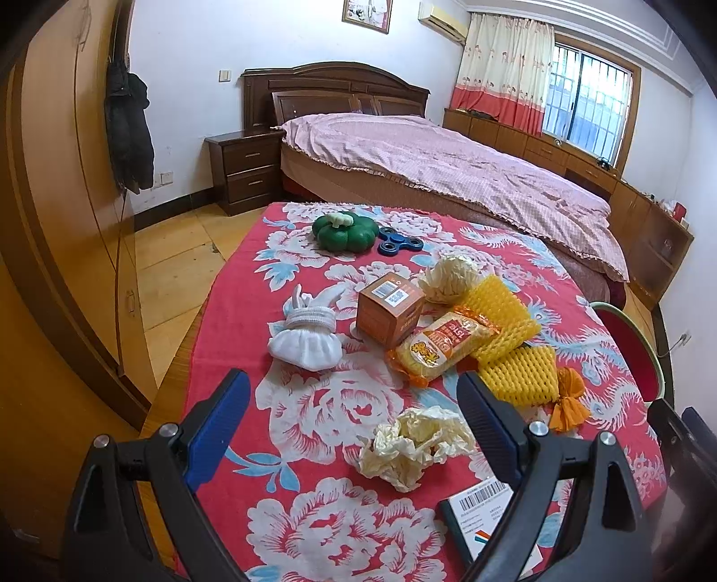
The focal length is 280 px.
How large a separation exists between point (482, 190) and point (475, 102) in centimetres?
283.2

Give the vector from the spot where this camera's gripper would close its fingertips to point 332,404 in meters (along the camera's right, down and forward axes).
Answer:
(-0.018, 0.052, 0.079)

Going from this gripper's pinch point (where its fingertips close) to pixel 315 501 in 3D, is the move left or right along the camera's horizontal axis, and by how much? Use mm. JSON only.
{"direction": "left", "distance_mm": 27}

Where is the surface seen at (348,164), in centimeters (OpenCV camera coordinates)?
(-3.3, -63.6, 121.8)

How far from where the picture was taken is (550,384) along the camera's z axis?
193 mm

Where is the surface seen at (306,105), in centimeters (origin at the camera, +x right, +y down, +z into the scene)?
(-36.6, -144.1, 169.4)

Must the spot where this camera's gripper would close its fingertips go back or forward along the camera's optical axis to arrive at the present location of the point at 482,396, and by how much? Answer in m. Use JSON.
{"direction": "back", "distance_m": 0.042}

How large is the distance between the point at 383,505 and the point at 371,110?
8.752 feet

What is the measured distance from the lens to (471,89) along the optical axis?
2.533 meters

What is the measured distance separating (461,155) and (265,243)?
1.561m

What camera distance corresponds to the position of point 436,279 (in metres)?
0.283

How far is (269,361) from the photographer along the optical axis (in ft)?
0.766

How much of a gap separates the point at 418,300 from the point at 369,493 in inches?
6.40

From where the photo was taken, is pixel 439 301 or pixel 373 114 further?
pixel 373 114

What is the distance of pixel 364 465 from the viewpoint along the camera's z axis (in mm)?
155

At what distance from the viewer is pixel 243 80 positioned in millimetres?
1352

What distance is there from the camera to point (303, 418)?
0.197 meters

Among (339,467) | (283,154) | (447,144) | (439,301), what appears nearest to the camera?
(339,467)

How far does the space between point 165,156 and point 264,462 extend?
1963 millimetres

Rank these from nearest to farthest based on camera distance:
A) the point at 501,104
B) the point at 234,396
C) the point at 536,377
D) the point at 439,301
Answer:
the point at 234,396 < the point at 536,377 < the point at 439,301 < the point at 501,104

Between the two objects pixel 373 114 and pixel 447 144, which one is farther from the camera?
pixel 373 114

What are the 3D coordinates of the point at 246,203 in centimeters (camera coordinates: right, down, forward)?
(-71.4, -61.2, 163.4)

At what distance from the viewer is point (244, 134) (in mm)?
1454

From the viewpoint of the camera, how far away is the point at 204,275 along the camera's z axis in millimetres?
1160

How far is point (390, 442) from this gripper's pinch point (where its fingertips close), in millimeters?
60

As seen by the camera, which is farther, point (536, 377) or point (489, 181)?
point (489, 181)

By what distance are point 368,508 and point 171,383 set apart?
0.638ft
